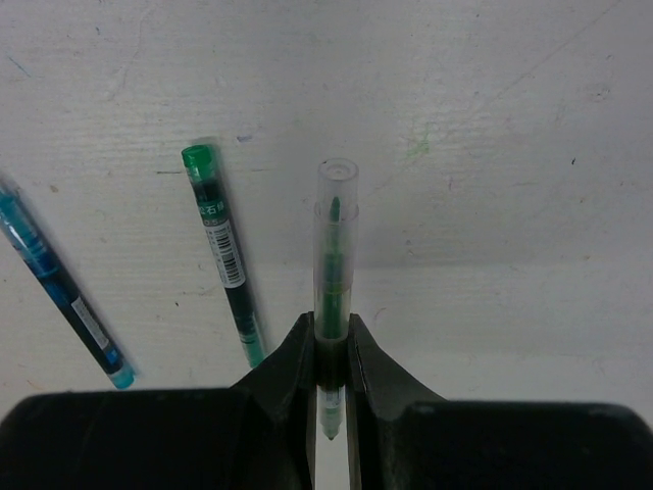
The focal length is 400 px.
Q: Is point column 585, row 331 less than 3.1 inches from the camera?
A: No
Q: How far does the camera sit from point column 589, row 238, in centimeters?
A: 15.8 centimeters
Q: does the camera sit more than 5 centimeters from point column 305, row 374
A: Yes
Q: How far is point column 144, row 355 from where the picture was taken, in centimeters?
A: 20.6 centimeters
